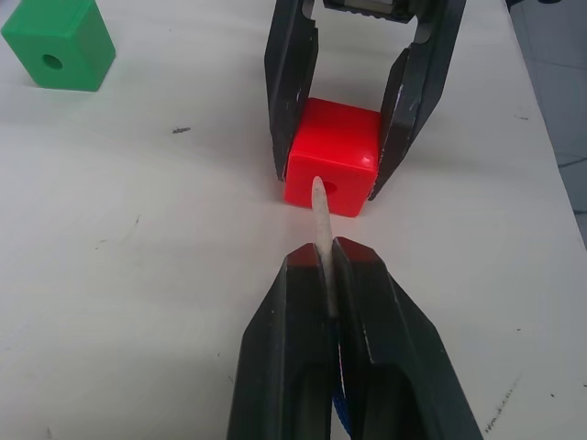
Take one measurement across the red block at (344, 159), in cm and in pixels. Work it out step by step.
Real span ≈ 2.8 cm
Opposite edges: (291, 148), (378, 167)
Span in the image = √((378 − 291)² + (167 − 148)²) = 89 px
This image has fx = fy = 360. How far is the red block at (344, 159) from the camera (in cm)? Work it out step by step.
Distance = focal length × real span ÷ span in the image = 360 × 2.8 ÷ 89 = 11.3 cm
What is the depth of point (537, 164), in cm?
15.2
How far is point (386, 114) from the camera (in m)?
0.12
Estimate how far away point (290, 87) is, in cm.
11.7
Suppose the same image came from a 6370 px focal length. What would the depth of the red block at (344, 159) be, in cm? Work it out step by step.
Distance = focal length × real span ÷ span in the image = 6370 × 2.8 ÷ 89 = 200.4 cm
